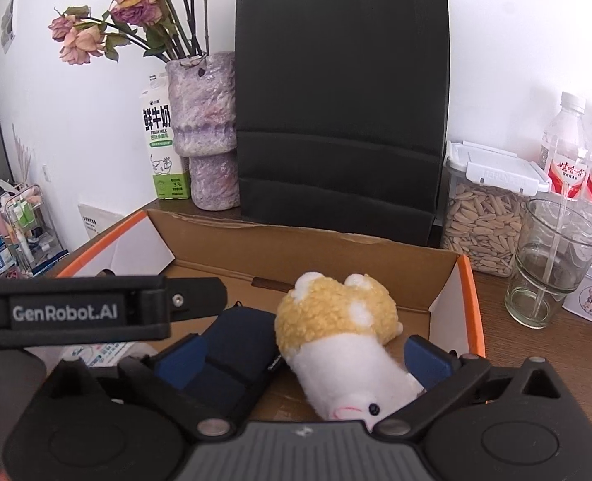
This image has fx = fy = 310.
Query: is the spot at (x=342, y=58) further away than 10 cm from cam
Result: yep
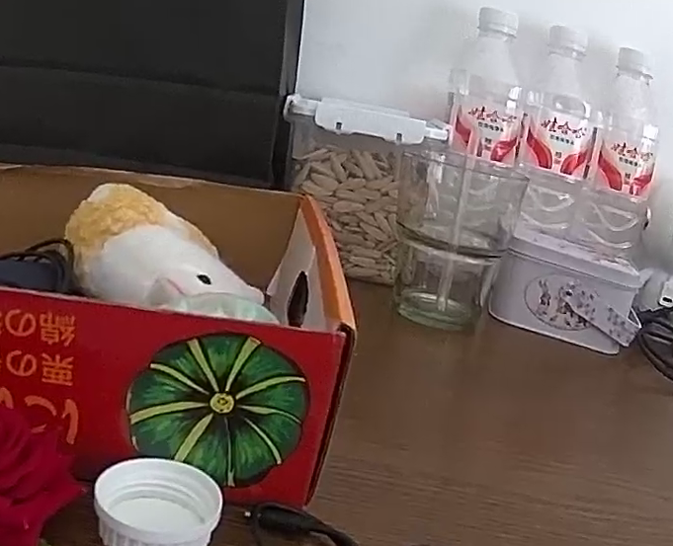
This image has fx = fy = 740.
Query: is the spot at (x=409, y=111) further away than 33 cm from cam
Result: yep
